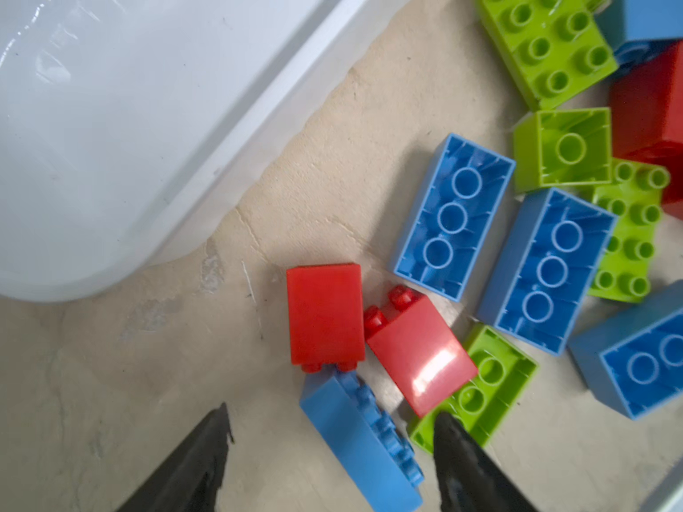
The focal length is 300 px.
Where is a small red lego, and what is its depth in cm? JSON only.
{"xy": [415, 345], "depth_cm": 12.5}
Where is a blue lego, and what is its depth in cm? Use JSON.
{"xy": [551, 254], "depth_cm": 13.9}
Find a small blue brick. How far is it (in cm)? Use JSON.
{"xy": [676, 340], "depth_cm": 13.4}
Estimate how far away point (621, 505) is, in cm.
15.5
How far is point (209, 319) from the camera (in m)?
0.16
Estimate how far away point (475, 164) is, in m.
0.14
